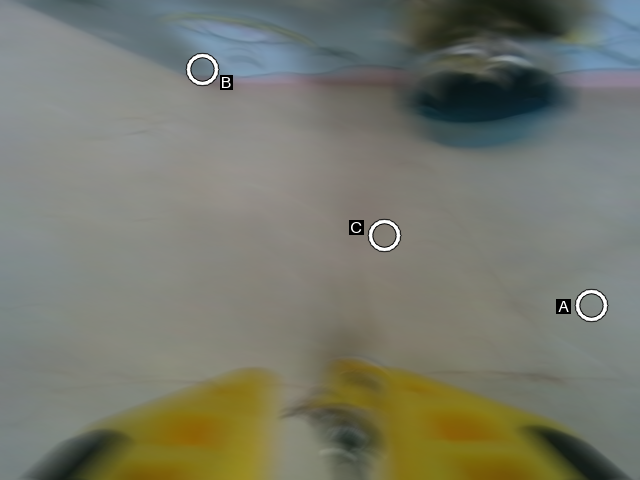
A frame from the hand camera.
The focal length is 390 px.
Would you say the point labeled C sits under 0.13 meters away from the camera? Yes.
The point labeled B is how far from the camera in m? Close to 0.095 meters.
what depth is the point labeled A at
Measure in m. I'd say 0.086 meters.
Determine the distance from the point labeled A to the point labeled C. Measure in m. Close to 0.048 meters.
